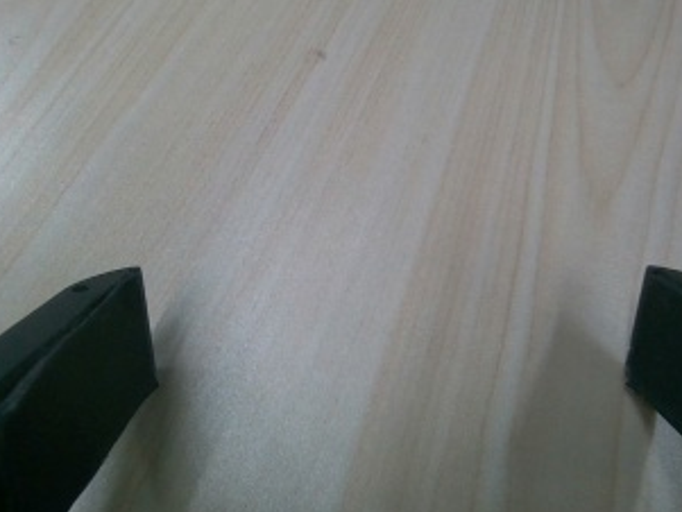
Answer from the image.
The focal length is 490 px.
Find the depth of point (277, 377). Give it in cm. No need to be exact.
10
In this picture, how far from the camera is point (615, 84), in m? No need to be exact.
0.14
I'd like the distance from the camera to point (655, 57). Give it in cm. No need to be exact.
14
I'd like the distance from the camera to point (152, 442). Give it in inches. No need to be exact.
4
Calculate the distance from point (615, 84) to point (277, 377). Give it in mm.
120
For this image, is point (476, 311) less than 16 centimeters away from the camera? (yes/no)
yes
